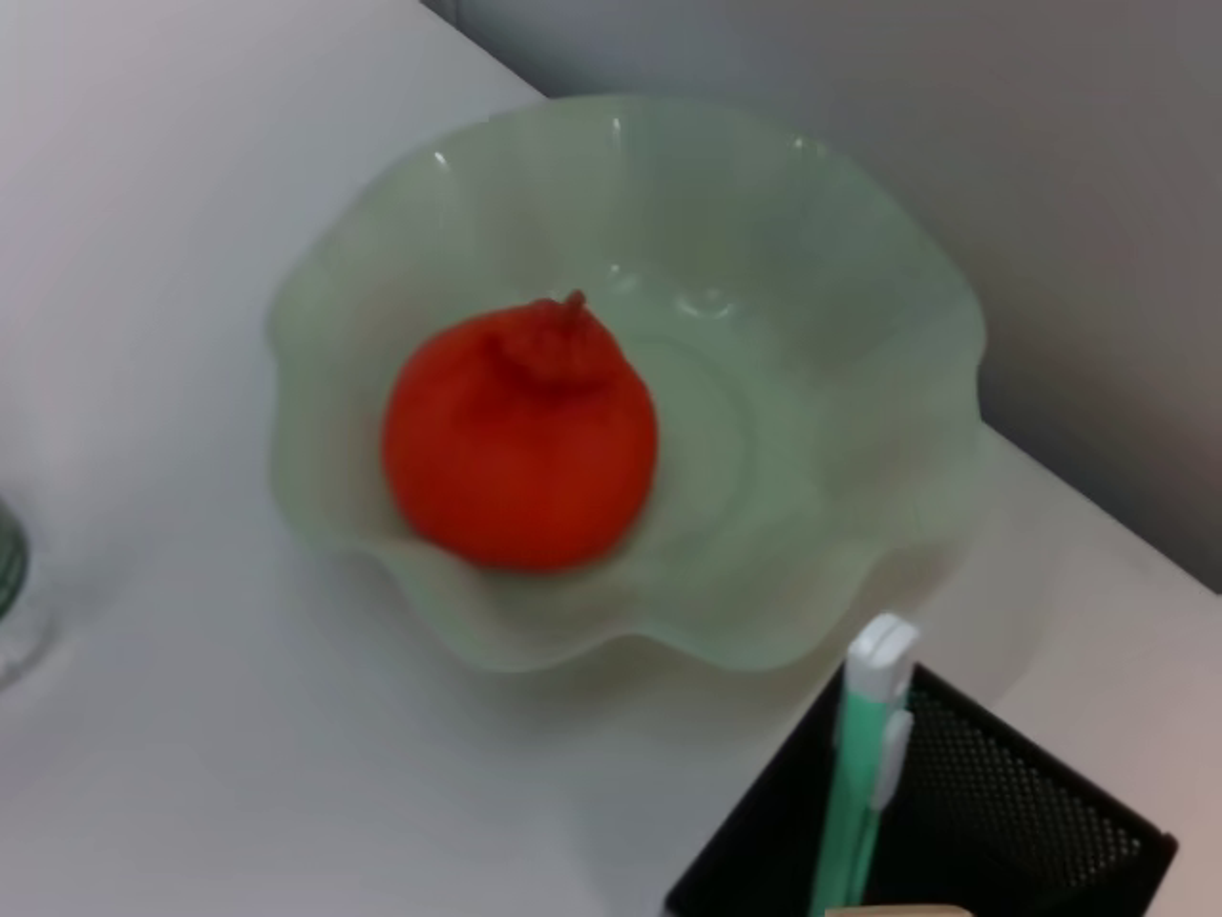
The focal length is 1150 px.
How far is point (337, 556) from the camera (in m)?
0.371
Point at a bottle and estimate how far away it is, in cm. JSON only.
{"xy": [23, 616], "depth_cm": 35.7}
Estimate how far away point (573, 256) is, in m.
0.421
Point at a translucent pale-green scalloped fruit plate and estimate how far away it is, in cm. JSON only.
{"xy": [799, 329], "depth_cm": 41.0}
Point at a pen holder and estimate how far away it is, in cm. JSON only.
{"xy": [995, 831], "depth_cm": 25.8}
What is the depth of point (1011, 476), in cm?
39.6
